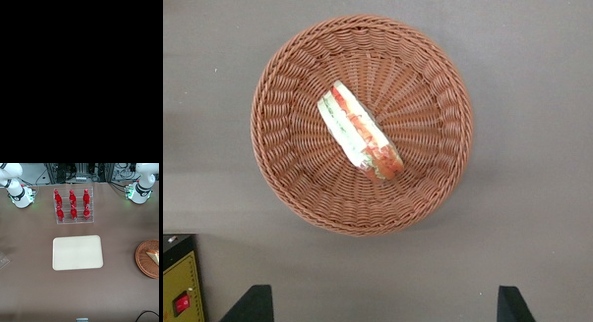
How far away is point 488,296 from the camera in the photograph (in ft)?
1.952

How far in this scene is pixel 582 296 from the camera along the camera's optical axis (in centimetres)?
58.0

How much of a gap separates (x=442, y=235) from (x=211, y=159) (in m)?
0.368

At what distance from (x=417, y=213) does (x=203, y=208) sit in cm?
33.4

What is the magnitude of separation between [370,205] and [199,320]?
0.334 m

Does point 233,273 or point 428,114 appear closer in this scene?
point 428,114

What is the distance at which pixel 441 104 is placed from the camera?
53.2 cm

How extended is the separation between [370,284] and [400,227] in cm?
13.4

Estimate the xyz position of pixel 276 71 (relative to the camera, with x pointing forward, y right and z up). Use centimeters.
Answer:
(51.2, -13.0, 11.6)

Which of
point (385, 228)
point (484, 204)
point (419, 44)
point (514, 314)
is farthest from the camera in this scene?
point (484, 204)

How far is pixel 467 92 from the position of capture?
1.622 feet

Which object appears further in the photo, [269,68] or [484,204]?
[484,204]

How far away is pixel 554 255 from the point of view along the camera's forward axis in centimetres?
57.2

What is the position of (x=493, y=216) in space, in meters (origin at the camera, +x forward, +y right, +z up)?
(0.571, 0.179, -0.086)

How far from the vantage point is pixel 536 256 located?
1.888 ft

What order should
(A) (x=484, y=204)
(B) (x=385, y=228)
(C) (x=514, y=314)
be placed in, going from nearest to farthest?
1. (C) (x=514, y=314)
2. (B) (x=385, y=228)
3. (A) (x=484, y=204)

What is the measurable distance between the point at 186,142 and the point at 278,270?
0.241 metres

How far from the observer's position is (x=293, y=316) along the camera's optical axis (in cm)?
63.3

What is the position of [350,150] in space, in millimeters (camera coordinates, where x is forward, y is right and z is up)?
(458, -32, 12)

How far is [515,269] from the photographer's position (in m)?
0.582

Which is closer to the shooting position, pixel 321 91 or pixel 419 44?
pixel 419 44

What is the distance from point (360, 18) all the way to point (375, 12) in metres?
0.056

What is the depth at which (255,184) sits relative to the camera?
59.9 cm
